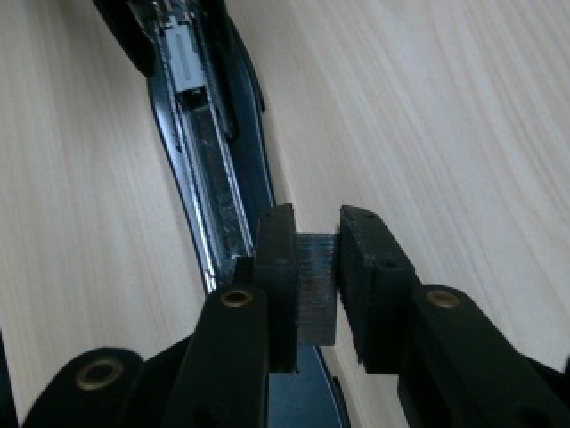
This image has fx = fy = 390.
> Measure how much further back the surface at (544, 211) is relative to the surface at (241, 273). [centimetres] Number only.
9.2
> What's the z-distance of the surface at (148, 72) from the camera in centimetres? Number only.
16.7
> the surface at (563, 288) further from lens than the surface at (2, 403)
No
> Distance, the surface at (241, 273) to the surface at (563, 288) in centimetres? Number only.
16.1
